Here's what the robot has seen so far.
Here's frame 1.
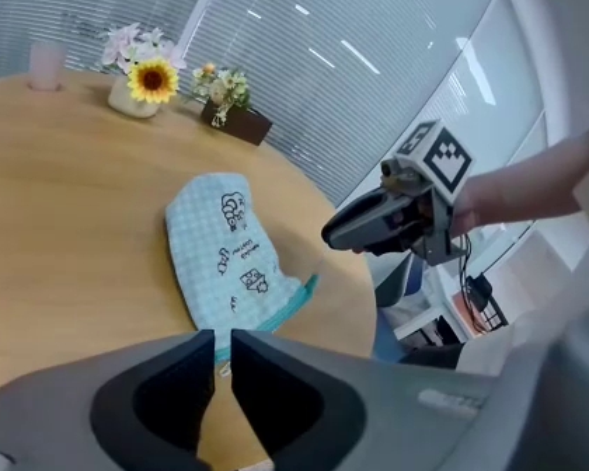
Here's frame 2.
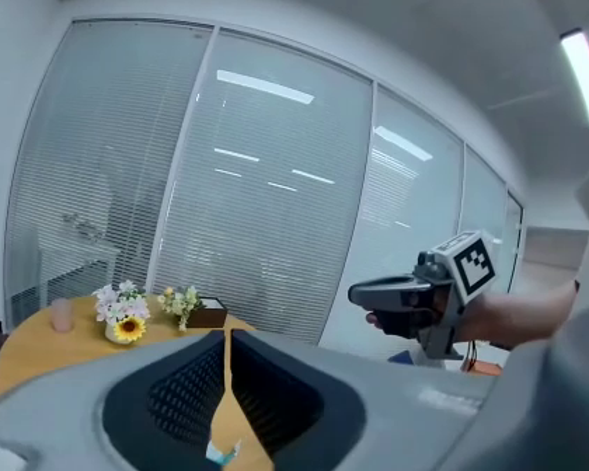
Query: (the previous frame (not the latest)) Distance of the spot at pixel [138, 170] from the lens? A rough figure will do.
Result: ~24 cm
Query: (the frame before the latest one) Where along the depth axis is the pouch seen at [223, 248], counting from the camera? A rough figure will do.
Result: ~21 cm
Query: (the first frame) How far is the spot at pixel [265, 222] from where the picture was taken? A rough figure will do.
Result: ~37 cm
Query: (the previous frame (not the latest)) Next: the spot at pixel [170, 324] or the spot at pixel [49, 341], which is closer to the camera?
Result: the spot at pixel [49, 341]
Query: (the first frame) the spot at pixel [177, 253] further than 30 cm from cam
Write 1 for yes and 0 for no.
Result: 0
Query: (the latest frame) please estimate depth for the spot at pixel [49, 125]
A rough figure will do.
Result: ~67 cm
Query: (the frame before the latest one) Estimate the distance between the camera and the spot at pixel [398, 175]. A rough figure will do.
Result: ~26 cm
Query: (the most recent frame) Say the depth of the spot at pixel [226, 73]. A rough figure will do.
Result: ~105 cm
